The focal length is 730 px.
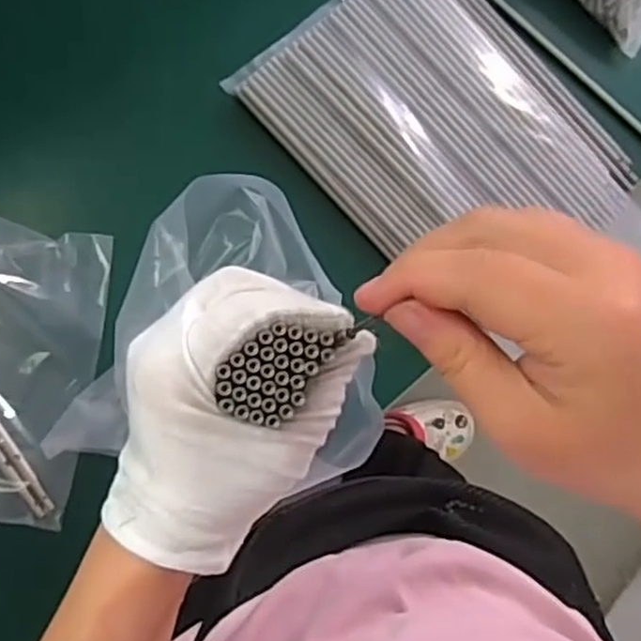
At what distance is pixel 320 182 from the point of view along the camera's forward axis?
530mm

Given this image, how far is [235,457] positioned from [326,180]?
308 mm

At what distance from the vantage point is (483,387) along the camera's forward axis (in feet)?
0.75

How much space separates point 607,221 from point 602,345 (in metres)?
0.40

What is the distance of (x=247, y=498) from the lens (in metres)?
0.27

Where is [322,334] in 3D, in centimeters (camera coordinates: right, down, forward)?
(0.0, 0.5, 27.1)

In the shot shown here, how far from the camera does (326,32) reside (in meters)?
0.53

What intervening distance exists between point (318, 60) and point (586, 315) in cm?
38.4

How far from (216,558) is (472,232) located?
0.16m

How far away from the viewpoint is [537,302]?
0.21 metres

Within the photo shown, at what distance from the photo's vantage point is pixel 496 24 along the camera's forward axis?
0.57m

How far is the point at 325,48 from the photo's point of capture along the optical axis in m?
0.53

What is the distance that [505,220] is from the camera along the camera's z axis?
227 millimetres

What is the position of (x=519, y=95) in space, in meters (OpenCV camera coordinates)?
(0.152, -0.175, 0.565)

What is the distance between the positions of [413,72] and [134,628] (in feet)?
1.41

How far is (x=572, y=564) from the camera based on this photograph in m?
0.47

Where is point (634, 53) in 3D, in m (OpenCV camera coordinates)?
(0.251, -0.217, 0.593)
